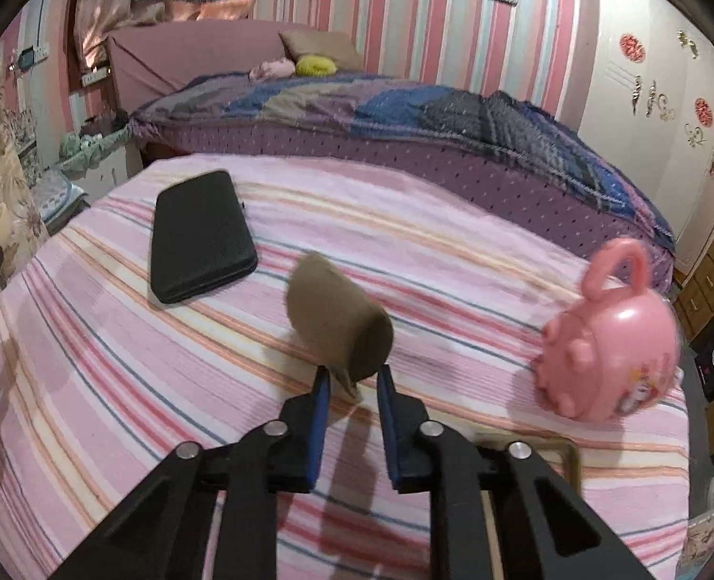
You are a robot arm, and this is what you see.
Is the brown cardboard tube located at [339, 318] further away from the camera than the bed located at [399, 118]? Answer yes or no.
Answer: No
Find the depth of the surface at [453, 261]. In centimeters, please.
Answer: It's 19.9 cm away.
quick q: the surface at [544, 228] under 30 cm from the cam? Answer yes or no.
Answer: No
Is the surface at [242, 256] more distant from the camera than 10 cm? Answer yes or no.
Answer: Yes
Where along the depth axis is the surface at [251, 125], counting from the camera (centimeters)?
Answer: It's roughly 72.5 cm from the lens.
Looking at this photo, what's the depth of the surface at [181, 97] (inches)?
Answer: I'd say 35.7 in.
